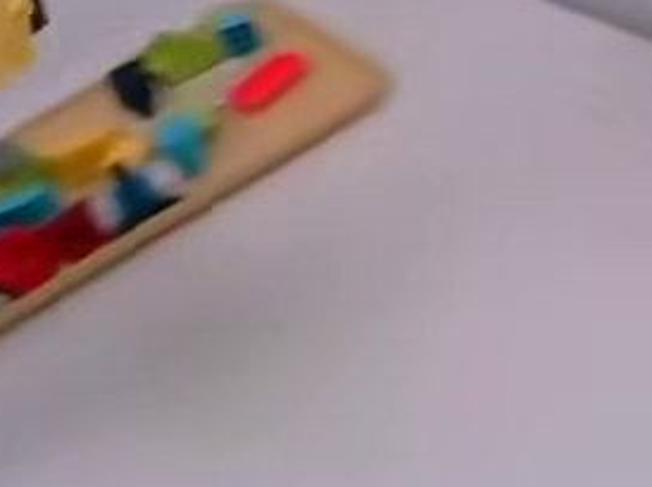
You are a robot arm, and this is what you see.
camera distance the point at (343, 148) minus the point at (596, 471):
23.5 cm
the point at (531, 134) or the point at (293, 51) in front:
the point at (531, 134)
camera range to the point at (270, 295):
52.0 cm
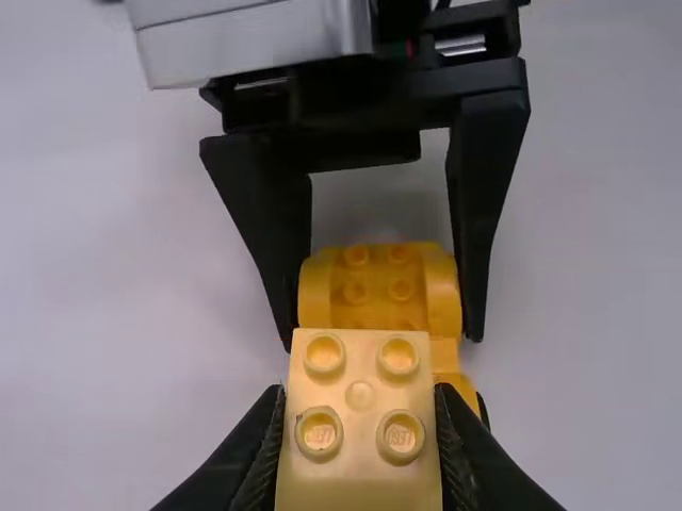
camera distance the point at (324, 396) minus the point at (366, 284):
-5.3 cm
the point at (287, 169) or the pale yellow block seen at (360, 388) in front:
the pale yellow block seen at (360, 388)
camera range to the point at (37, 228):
23.0 cm
